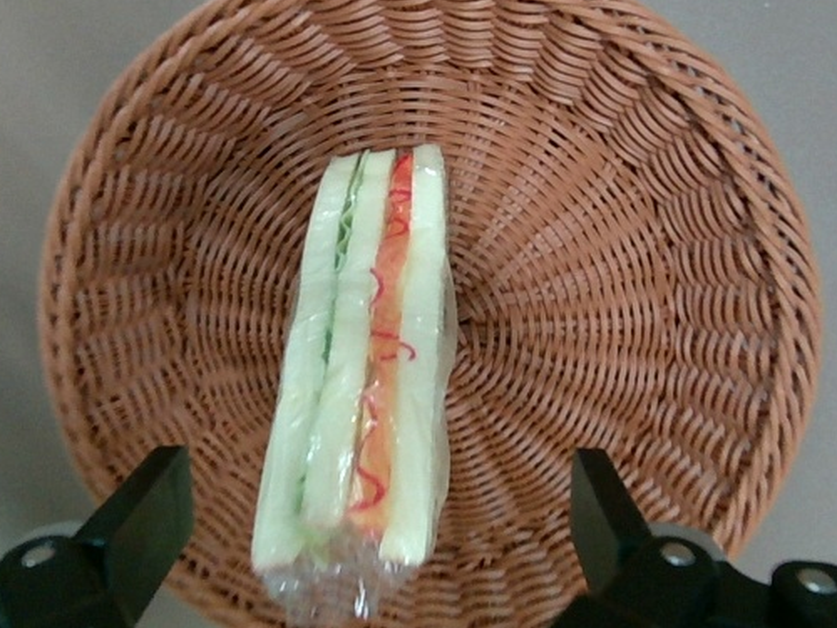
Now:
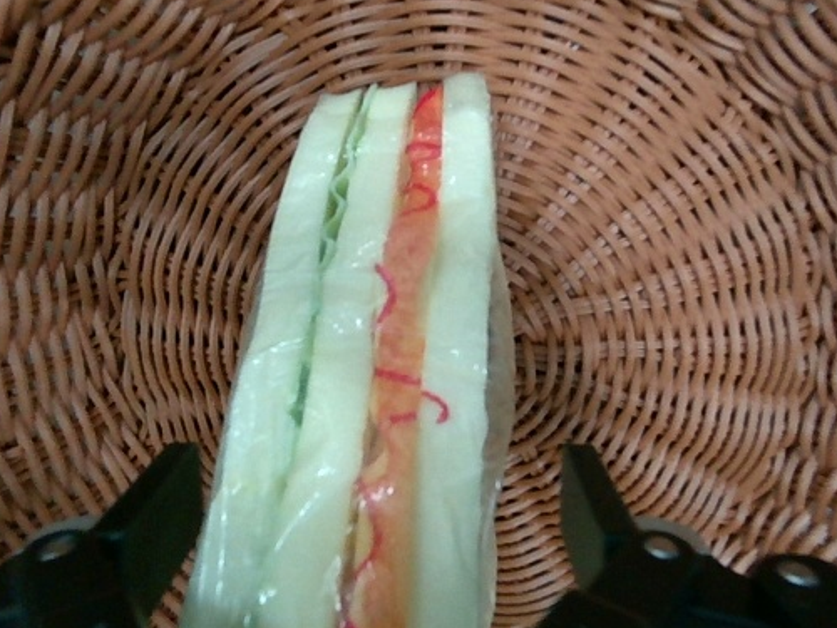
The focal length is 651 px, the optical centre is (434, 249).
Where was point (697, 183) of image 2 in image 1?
[585, 214]
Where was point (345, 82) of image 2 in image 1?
[347, 147]
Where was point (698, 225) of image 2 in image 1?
[587, 242]
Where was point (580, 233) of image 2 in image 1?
[507, 248]
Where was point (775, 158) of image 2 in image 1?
[640, 196]
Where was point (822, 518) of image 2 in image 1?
[677, 442]
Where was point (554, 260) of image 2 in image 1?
[490, 267]
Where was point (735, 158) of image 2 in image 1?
[611, 197]
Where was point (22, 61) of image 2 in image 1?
[137, 139]
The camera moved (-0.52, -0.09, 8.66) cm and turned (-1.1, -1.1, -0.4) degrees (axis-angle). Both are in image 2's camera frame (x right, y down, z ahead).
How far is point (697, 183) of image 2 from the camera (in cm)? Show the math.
Same point in image 1: (585, 214)
Lens distortion: small
Corrected for the turn = (585, 214) rotated by (1.1, 1.1, 0.4) degrees = (599, 202)
Parallax in x = 599 − 697 = -98 px
Pixels from centre = 599 − 434 = 165 px
Depth = (focal length × move right − pixels from centre × move ahead) ÷ parallax = (651 × (-0.52) − 165 × 8.66) ÷ (-98) = (-338.52 − 1428.9) ÷ (-98) = -1767.42 ÷ (-98) = 18.0 cm
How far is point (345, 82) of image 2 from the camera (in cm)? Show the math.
Same point in image 1: (347, 147)
Lens distortion: small
Corrected for the turn = (347, 147) rotated by (1.1, 1.1, 0.4) degrees = (360, 134)
Parallax in y = 134 − 82 = 52 px
Pixels from centre = 134 − 249 = -115 px
Depth = (focal length × move down − pixels from centre × move ahead) ÷ parallax = (651 × (-0.09) − (-115) × 8.66) ÷ 52 = (-58.59 − (-995.9)) ÷ 52 = 937.31 ÷ 52 = 18.0 cm
